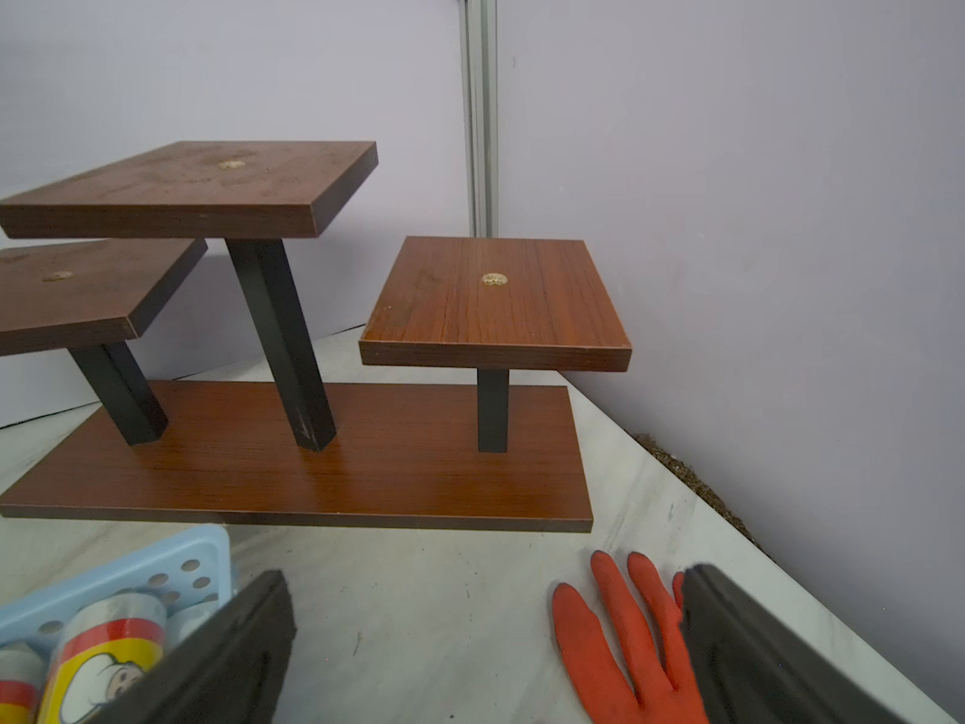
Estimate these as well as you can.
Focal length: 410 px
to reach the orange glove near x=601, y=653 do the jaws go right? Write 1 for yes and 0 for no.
1
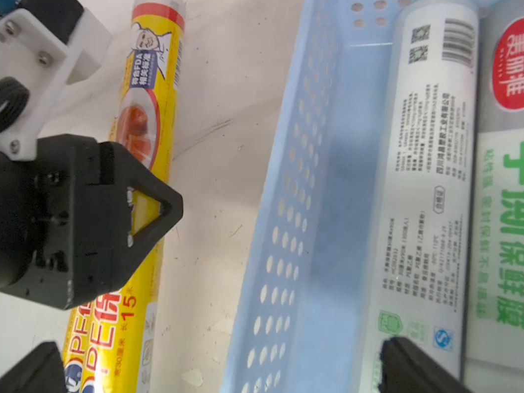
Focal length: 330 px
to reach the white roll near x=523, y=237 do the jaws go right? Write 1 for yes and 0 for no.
1
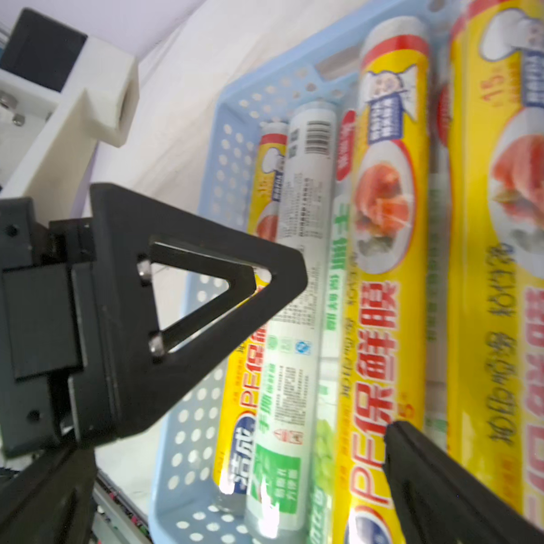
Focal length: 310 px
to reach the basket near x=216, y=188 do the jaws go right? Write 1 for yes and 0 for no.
0
